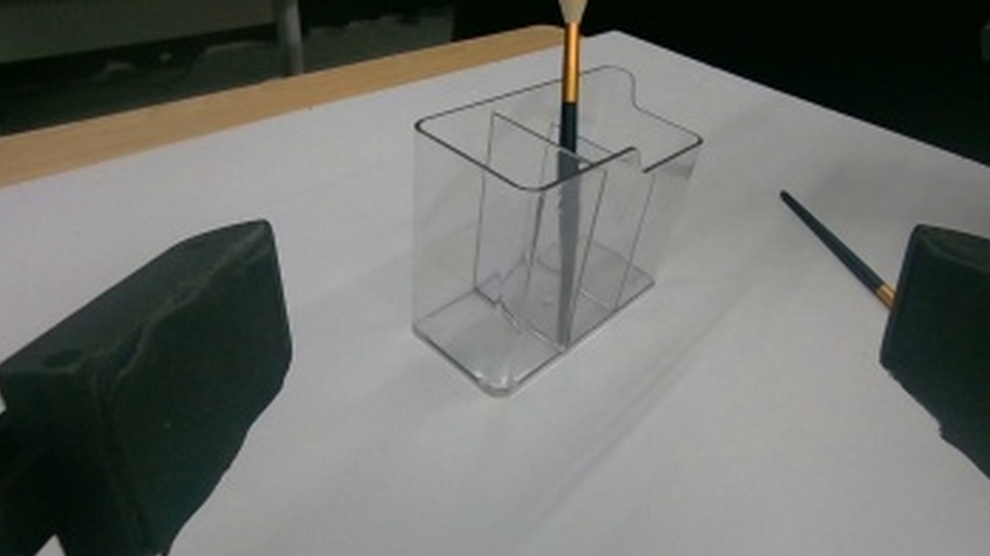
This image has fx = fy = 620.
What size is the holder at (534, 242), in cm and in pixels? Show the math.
Real size ~ 12.4 cm
Opposite edges: (557, 83), (557, 356)
Size in the image = 356 - 83 = 273 px
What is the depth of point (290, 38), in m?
1.776
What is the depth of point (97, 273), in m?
0.285
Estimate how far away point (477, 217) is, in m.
0.220
